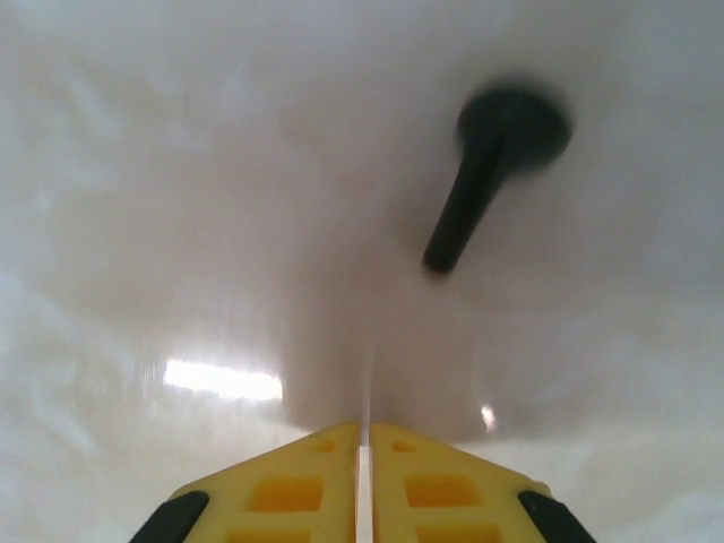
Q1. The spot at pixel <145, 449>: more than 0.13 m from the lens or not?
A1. no

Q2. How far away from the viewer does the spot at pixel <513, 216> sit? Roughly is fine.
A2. I'd estimate 0.08 m.

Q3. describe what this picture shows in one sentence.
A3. a blurry black object with a rounded head and a narrow stem is over a glossy, pale marbled surface, with yellow gripper fingers pressed together at the bottom of the view.

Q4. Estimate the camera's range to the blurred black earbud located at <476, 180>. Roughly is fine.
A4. Its depth is about 0.07 m.

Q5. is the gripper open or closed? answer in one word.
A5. closed

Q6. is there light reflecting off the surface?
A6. yes, there are bright reflections on the shiny surface.

